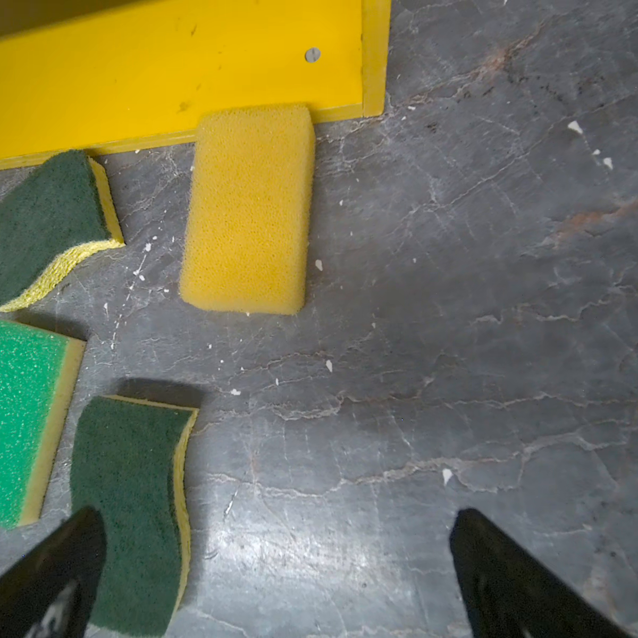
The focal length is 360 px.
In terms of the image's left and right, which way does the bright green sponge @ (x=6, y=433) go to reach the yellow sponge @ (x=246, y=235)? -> right
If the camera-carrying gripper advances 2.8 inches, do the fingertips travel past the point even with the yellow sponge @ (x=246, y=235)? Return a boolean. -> false
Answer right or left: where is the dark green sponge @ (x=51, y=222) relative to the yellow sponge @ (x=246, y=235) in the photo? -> left
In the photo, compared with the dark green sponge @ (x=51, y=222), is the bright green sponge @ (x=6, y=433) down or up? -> down
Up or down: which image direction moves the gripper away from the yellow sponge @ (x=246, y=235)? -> down
